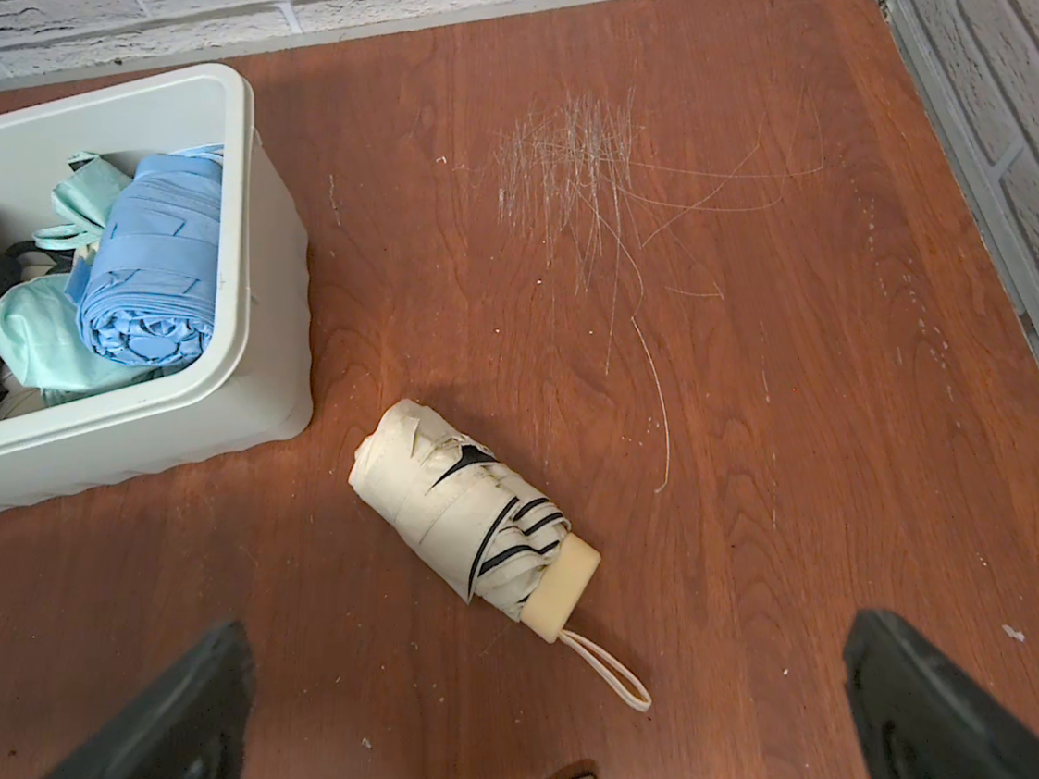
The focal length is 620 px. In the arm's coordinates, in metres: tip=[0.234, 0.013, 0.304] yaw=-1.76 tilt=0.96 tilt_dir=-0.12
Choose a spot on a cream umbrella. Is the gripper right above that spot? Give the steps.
Cream umbrella: at (469, 513)
Spot straight below the gripper: (615, 663)
Offset right in the image ≈ -0.079 m
Offset up in the image ≈ 0.069 m
Image right, in the arm's axes = (cos(yaw), sin(yaw)) = (cos(-1.76), sin(-1.76)) = (-0.188, -0.982)
Image up, in the arm's axes = (-sin(yaw), cos(yaw)) = (0.982, -0.188)
Move = offset right × image right + offset up × image up = -0.079 × (-0.188, -0.982) + 0.069 × (0.982, -0.188) = (0.083, 0.065) m
Goal = tip + move = (0.234, 0.013) + (0.083, 0.065) = (0.317, 0.078) m
Length of the move = √(0.083² + 0.065²) = 0.105 m
Lined up (within 0.02 m)? 0.105 ≥ 0.02, so no
